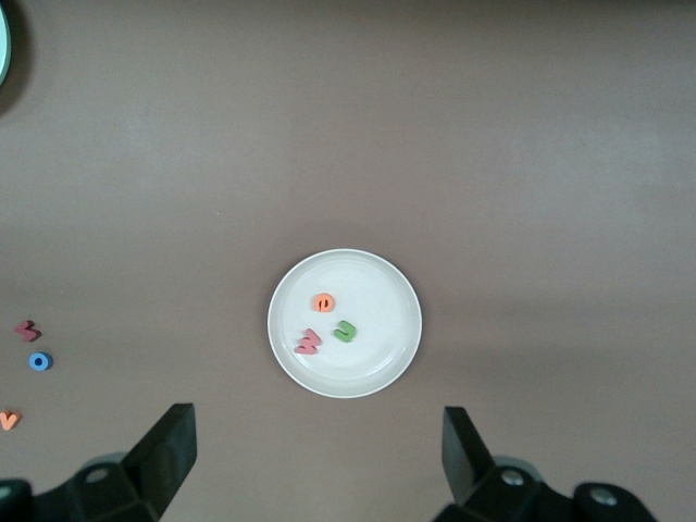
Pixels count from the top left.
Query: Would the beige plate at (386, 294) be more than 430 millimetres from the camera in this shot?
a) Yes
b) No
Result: a
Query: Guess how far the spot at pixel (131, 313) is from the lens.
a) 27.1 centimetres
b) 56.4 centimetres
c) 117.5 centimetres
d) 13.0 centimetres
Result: b
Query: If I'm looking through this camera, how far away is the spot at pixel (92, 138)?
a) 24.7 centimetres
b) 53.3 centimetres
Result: b
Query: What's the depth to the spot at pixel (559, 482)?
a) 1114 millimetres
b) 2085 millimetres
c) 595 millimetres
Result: c
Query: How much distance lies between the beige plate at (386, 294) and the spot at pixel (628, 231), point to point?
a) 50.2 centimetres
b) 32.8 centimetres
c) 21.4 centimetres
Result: b
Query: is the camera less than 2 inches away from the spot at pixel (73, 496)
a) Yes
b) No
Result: b
